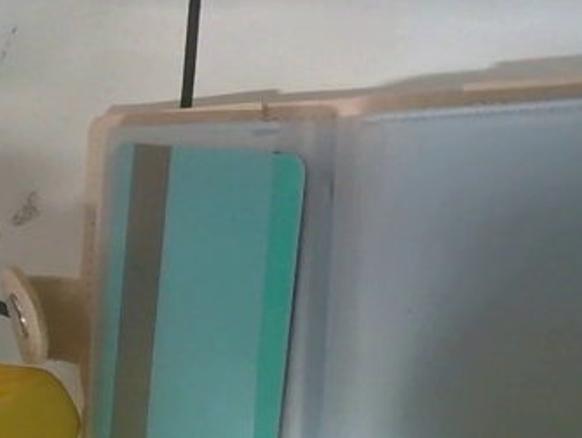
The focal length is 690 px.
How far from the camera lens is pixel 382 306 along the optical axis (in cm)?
11.3

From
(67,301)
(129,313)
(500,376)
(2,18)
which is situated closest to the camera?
(500,376)

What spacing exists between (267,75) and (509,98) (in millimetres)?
52

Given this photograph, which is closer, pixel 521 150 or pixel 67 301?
pixel 521 150

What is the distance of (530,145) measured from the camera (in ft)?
0.325

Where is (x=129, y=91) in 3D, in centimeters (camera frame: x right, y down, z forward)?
(-3.8, -3.0, 16.7)

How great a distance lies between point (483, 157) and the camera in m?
0.104

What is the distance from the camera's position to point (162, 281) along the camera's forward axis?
14.2 cm

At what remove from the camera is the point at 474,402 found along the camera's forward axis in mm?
102

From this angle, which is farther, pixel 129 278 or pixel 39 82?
pixel 39 82

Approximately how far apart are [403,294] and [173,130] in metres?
0.065

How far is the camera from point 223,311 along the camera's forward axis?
13.1 centimetres

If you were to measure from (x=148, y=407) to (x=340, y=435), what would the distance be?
0.155 ft

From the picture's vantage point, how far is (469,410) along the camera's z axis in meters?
0.103

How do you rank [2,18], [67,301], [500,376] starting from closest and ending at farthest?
[500,376]
[67,301]
[2,18]

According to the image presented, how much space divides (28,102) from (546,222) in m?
0.154

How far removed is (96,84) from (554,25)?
11.7cm

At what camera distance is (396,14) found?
4.67 inches

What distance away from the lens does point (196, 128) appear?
0.468ft

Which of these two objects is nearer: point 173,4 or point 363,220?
point 363,220

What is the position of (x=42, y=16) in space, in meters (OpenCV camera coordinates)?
(-0.069, -0.056, 0.194)

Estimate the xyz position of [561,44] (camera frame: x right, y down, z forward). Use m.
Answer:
(0.040, -0.026, 0.100)
